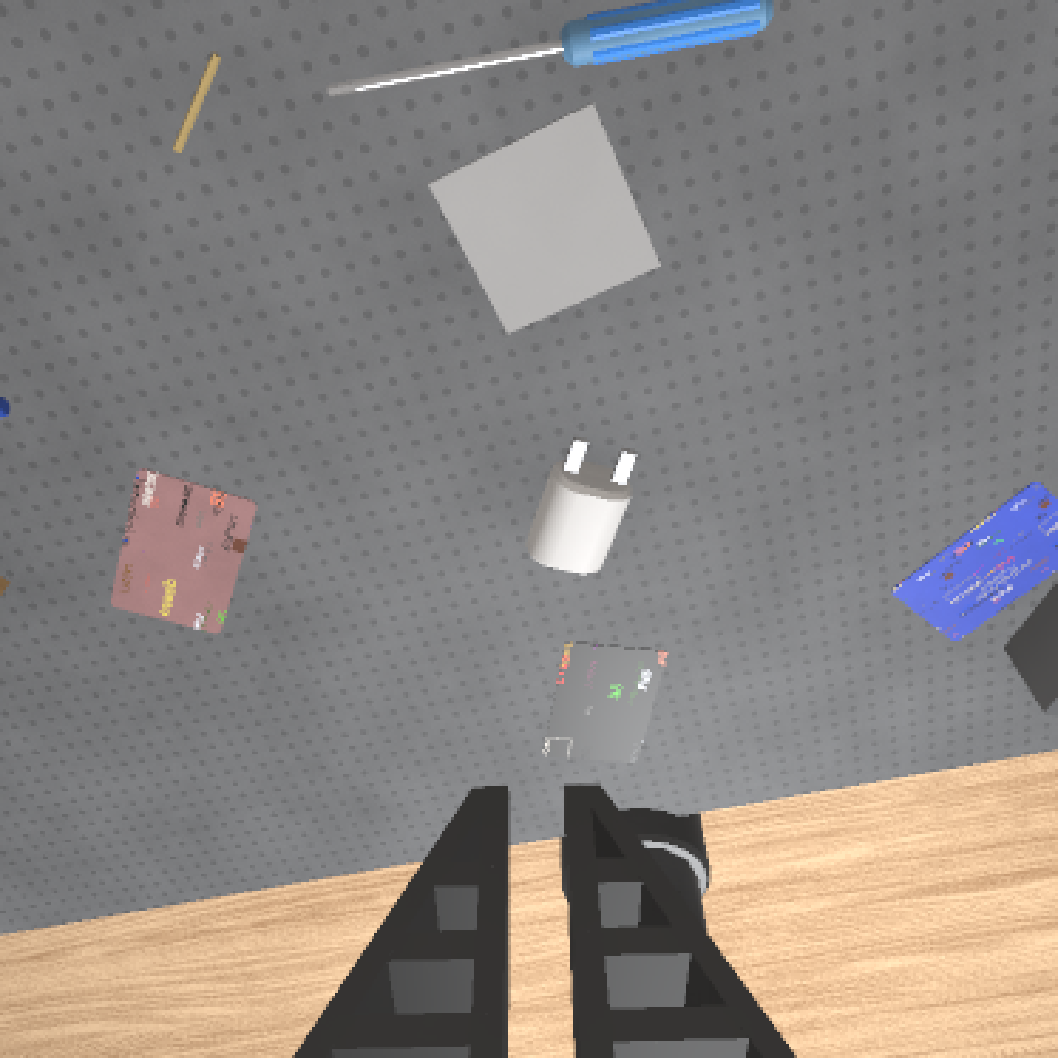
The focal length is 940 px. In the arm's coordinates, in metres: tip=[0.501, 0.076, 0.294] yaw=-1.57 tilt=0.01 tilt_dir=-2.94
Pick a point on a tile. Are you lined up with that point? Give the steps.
Tile: pixel (546, 219)
Spot straight below the gripper: (525, 225)
Gap right in the image ≈ 0.008 m
Gap up in the image ≈ 0.002 m
Image right, in the arm's axes = (cos(yaw), sin(yaw)) = (cos(-1.57), sin(-1.57)) = (0.001, -1.000)
Image up, in the arm's axes = (-sin(yaw), cos(yaw)) = (1.000, 0.001)
Move = gap right * image right + gap up * image up = 0.008 * (0.001, -1.000) + 0.002 * (1.000, 0.001) = (0.002, -0.008) m
Target = tip + move = (0.501, 0.076) + (0.002, -0.008) = (0.503, 0.068) m
Distance to move = sqrt(0.002^2 + (-0.008)^2) = 0.008 m
Lined up (within 0.02 m)? 0.008 < 0.02, so yes
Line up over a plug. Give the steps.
Plug: pixel (580, 511)
Spot straight below the gripper: (525, 225)
Gap right in the image ≈ 0.021 m
Gap up in the image ≈ -0.119 m
Image right, in the arm's axes = (cos(yaw), sin(yaw)) = (cos(-1.57), sin(-1.57)) = (0.001, -1.000)
Image up, in the arm's axes = (-sin(yaw), cos(yaw)) = (1.000, 0.001)
Move = gap right * image right + gap up * image up = 0.021 * (0.001, -1.000) + (-0.119) * (1.000, 0.001) = (-0.119, -0.021) m
Target = tip + move = (0.501, 0.076) + (-0.119, -0.021) = (0.382, 0.055) m
Distance to move = sqrt((-0.119)^2 + (-0.021)^2) = 0.121 m
Lined up before moving (within 0.02 m)? 0.121 >= 0.02, so no
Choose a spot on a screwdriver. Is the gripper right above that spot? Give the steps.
Screwdriver: pixel (616, 35)
Spot straight below the gripper: (525, 225)
Gap right in the image ≈ 0.032 m
Gap up in the image ≈ 0.069 m
Image right, in the arm's axes = (cos(yaw), sin(yaw)) = (cos(-1.57), sin(-1.57)) = (0.001, -1.000)
Image up, in the arm's axes = (-sin(yaw), cos(yaw)) = (1.000, 0.001)
Move = gap right * image right + gap up * image up = 0.032 * (0.001, -1.000) + 0.069 * (1.000, 0.001) = (0.069, -0.032) m
Target = tip + move = (0.501, 0.076) + (0.069, -0.032) = (0.570, 0.044) m
Distance to move = sqrt(0.069^2 + (-0.032)^2) = 0.076 m
Lined up (within 0.02 m)? 0.076 >= 0.02, so no
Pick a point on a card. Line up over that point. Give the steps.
Card: pixel (182, 551)
Spot straight below the gripper: (525, 225)
Gap right in the image ≈ -0.166 m
Gap up in the image ≈ -0.155 m
Image right, in the arm's axes = (cos(yaw), sin(yaw)) = (cos(-1.57), sin(-1.57)) = (0.001, -1.000)
Image up, in the arm's axes = (-sin(yaw), cos(yaw)) = (1.000, 0.001)
Move = gap right * image right + gap up * image up = -0.166 * (0.001, -1.000) + (-0.155) * (1.000, 0.001) = (-0.155, 0.166) m
Target = tip + move = (0.501, 0.076) + (-0.155, 0.166) = (0.346, 0.242) m
Distance to move = sqrt((-0.155)^2 + 0.166^2) = 0.227 m
Lined up before moving (within 0.02 m)? 0.227 >= 0.02, so no
